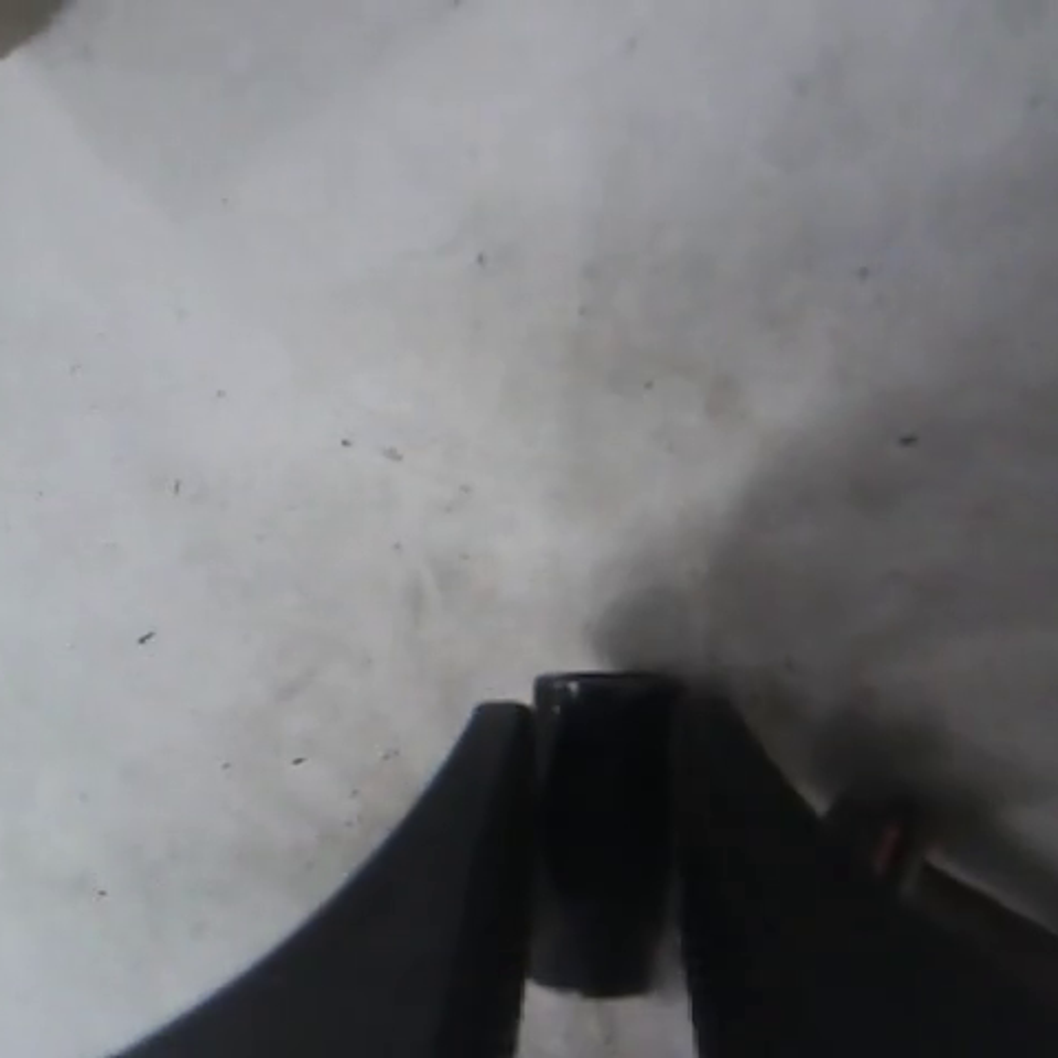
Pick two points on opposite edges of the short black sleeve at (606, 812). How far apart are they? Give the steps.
Physical span ≈ 3.3 cm
Edge pixels: (604, 997), (609, 673)
Apparent span = √((609 - 604)² + (997 - 673)²) = 324 px
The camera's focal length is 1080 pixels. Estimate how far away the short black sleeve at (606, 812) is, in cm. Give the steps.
Distance from the camera = focal length · physical span / apparent span = 1080 · 3.3 / 324 = 11.0 cm
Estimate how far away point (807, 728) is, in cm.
12.6
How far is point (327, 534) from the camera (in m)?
0.15
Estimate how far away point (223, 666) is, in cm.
18.4
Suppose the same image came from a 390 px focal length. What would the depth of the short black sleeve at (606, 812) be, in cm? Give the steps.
Distance from the camera = focal length · physical span / apparent span = 390 · 3.3 / 324 = 4.0 cm
